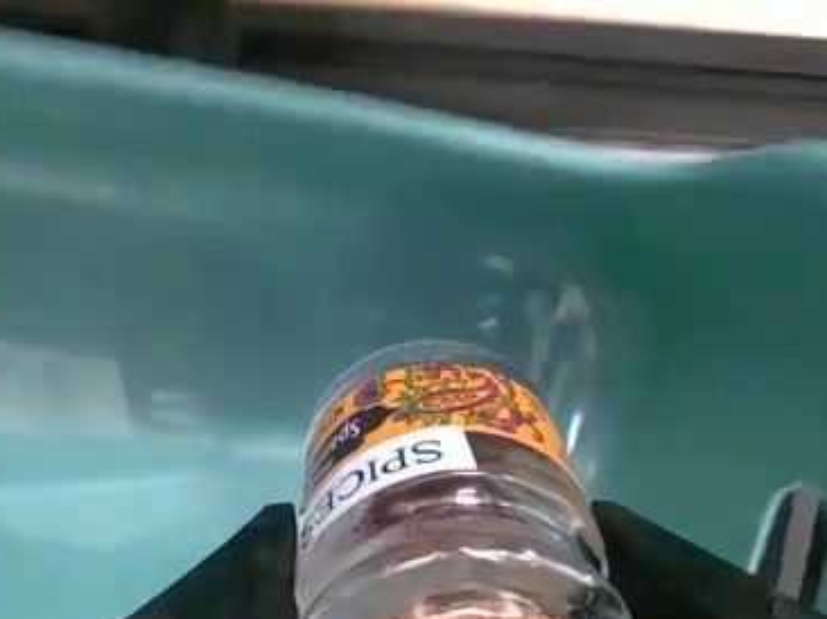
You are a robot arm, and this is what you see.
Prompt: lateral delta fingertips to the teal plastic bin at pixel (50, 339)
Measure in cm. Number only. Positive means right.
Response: -8.3

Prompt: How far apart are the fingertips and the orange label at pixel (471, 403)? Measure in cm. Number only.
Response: 2.5

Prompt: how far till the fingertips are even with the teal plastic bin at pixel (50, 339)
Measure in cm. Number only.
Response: 5.9

